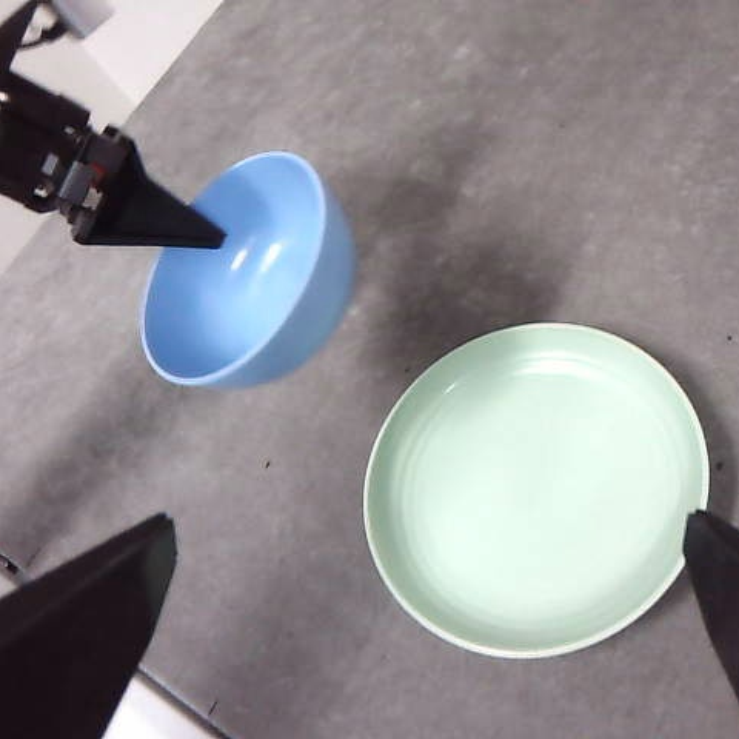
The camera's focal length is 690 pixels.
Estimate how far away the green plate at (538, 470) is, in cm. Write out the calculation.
Real span ≈ 19.9 cm
Edges: (474, 651), (593, 328)
Span in the image = √((593 - 474)² + (651 - 328)²) = 344 px
Depth = focal length · real span / span in the image = 690 · 19.9 / 344 = 39.9 cm
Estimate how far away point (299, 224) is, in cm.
43.1
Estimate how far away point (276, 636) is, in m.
0.43
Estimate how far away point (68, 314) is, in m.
0.70
